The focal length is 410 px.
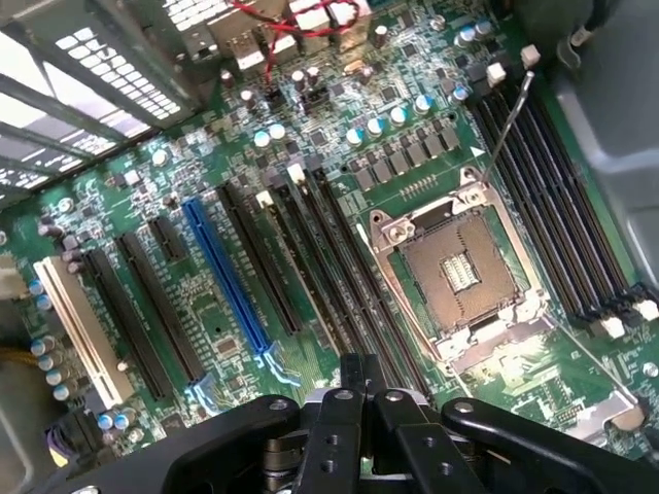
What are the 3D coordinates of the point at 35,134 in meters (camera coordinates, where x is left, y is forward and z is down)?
(0.126, 0.172, -0.051)

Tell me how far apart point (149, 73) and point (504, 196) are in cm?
18.7

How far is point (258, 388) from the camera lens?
22.8 cm

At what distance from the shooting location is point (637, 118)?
187mm

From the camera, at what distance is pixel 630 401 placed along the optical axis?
0.562 feet

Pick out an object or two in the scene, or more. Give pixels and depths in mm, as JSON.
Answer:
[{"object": "open CPU socket", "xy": [460, 274], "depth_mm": 225}]

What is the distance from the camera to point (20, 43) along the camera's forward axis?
4.85 inches

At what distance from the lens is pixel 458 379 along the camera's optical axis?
0.746 feet

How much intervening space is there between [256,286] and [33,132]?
124 mm

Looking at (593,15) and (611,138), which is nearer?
(593,15)

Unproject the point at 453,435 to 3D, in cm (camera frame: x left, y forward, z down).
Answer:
(-3.1, 10.1, 4.6)

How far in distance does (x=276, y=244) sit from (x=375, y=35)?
12.4 cm

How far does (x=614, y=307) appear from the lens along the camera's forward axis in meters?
0.22

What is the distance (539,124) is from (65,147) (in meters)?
0.25

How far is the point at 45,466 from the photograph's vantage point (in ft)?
0.67

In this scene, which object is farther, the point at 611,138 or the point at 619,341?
the point at 619,341

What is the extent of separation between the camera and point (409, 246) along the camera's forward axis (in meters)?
0.22
